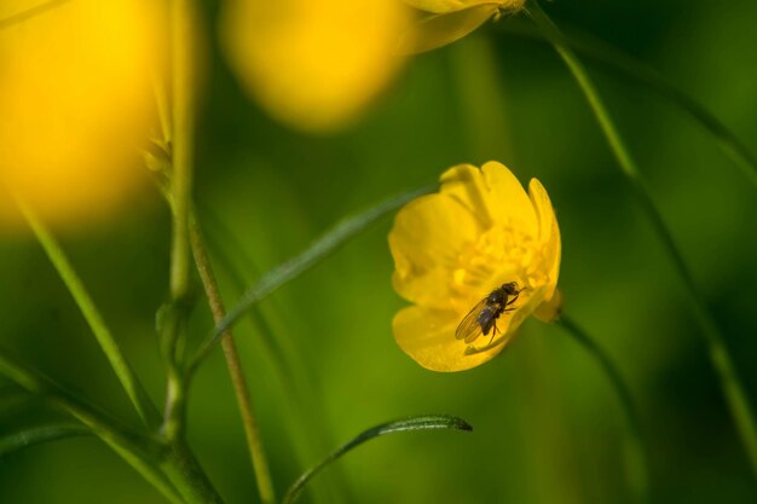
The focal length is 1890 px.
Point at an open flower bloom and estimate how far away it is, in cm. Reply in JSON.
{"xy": [472, 264], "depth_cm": 16.3}
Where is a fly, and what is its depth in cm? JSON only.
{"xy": [487, 313], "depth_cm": 15.9}
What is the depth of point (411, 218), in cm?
16.0
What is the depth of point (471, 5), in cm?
13.9
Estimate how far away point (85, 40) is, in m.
0.210
